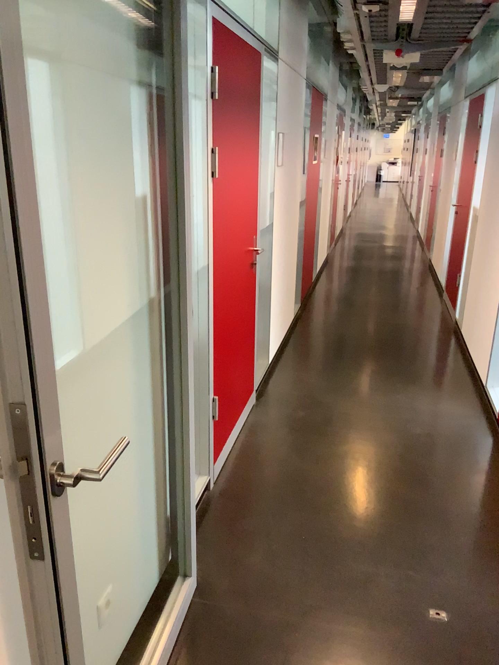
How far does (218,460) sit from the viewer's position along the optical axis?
2.88m

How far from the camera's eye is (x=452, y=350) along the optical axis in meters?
4.60

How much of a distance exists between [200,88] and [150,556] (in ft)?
5.23

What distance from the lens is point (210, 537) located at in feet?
7.89

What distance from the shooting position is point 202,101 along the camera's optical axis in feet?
6.13

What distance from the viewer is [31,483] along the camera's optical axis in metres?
0.98

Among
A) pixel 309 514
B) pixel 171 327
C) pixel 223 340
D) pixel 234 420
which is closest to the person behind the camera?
pixel 171 327

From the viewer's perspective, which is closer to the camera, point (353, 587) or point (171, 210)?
point (171, 210)

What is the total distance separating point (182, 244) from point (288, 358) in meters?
2.82

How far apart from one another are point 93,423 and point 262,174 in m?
2.24

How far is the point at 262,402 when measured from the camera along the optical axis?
366 centimetres

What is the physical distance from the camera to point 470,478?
2.86 metres

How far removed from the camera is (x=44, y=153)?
3.71 ft

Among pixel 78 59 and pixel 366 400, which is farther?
pixel 366 400

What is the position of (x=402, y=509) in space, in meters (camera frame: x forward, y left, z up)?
(2.60, -0.73, -0.86)

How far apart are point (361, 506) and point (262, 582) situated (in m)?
0.68

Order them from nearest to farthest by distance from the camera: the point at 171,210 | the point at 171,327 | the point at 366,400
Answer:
1. the point at 171,210
2. the point at 171,327
3. the point at 366,400

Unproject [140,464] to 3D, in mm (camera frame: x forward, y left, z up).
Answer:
(1797, 351, -454)

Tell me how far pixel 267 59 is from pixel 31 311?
9.02 ft

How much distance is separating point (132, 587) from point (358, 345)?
3.26 m

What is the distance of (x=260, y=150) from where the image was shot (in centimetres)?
321

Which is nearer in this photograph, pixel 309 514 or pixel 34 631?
pixel 34 631

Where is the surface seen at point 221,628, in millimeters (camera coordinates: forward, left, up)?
(1950, 97, -1069)
